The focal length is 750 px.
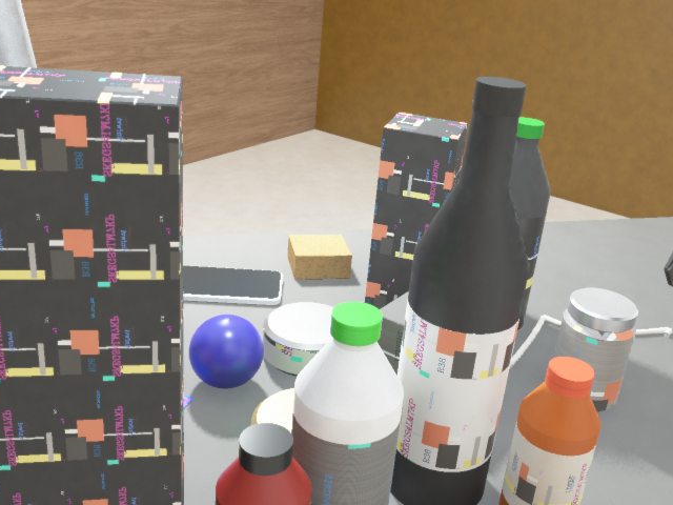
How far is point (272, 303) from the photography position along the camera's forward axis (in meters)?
0.79

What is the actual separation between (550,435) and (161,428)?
250 millimetres

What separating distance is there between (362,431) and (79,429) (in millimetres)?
154

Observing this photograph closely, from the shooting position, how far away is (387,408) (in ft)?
1.45

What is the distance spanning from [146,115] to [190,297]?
1.573 feet

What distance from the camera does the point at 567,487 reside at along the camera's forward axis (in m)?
0.50

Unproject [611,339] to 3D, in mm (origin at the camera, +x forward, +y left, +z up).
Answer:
(624, -232, -73)

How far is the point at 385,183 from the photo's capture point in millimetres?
733

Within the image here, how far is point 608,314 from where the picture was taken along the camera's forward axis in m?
0.62

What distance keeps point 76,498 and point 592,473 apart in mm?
387

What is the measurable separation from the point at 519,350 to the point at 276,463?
15.29 inches

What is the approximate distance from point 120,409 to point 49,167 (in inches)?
5.06

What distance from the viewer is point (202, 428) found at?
0.60 meters

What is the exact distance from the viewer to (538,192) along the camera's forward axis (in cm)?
72.0

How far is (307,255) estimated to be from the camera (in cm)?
84.6

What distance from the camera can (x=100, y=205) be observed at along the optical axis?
0.34 metres

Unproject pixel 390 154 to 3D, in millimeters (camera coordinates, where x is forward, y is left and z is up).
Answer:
(720, -52, 94)

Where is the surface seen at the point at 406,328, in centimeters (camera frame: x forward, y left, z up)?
(50.6, -4.7, -5.1)
